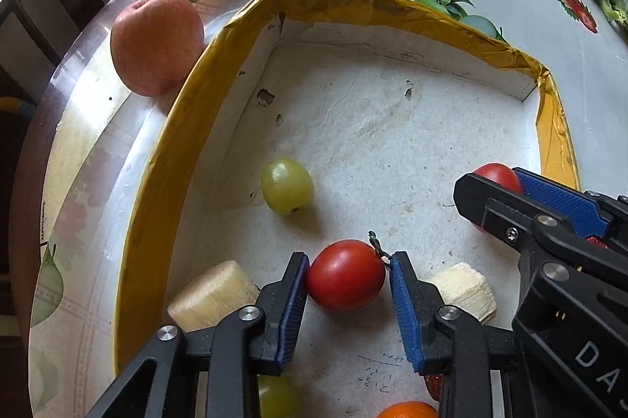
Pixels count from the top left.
Q1. Panning which way, right or left, would carry the reddish apple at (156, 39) out of view before it ever reaches the centre?
(A) right (B) left
A1. (A) right

Q2. If a robot asked for the rightmost of the green grape at (288, 187) and the reddish apple picked the green grape at (288, 187), did it make a mistake?
(A) no (B) yes
A2. (A) no

